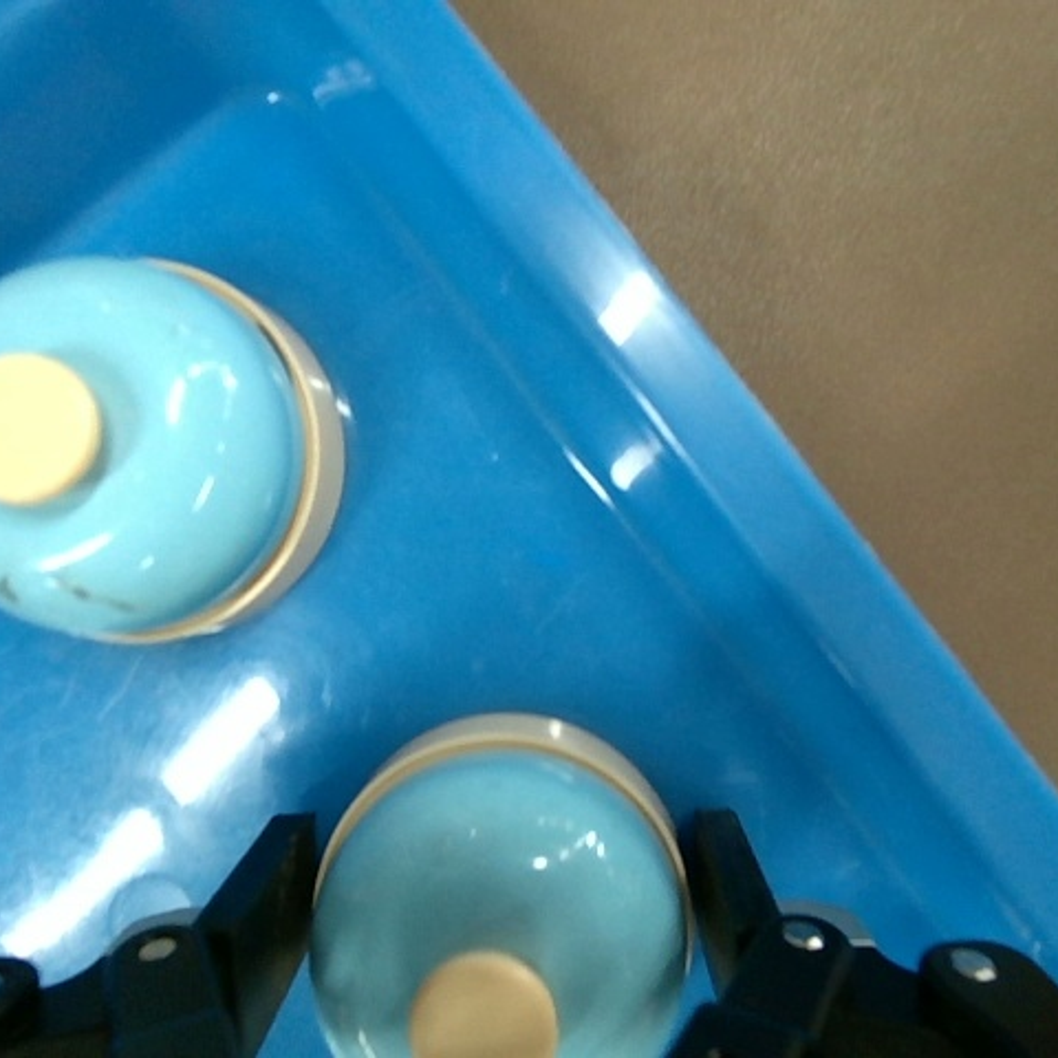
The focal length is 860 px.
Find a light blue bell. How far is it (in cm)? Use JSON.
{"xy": [501, 871], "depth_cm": 11.9}
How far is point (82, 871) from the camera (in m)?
0.157
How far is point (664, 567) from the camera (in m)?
0.152
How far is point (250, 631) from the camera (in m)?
0.155
